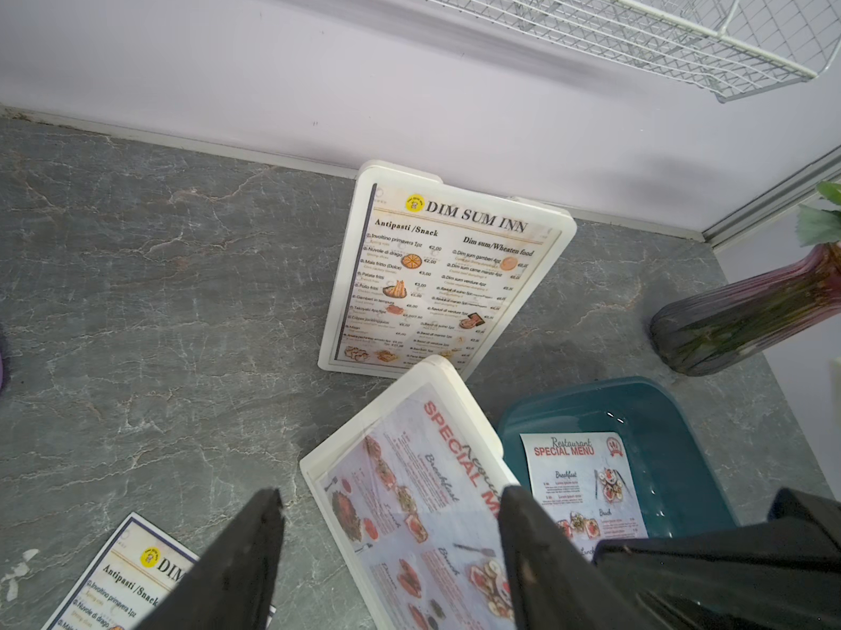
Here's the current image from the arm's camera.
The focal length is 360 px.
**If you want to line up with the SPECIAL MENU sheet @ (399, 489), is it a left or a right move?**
That's right.

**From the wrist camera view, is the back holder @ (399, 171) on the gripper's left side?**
nope

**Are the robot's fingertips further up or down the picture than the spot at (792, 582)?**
The robot's fingertips are further up in the picture.

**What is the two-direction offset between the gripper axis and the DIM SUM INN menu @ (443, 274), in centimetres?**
The gripper should go 5.0 cm right and 2.4 cm down.

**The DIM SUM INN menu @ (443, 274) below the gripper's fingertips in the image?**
Nope.

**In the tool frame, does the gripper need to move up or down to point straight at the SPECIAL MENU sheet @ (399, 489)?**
Move down.

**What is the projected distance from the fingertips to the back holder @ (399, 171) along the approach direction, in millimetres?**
Something like 183 mm.

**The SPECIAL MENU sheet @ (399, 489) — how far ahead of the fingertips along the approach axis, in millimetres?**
Approximately 101 mm.

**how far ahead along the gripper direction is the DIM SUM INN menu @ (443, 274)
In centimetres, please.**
Close to 21.5 cm.

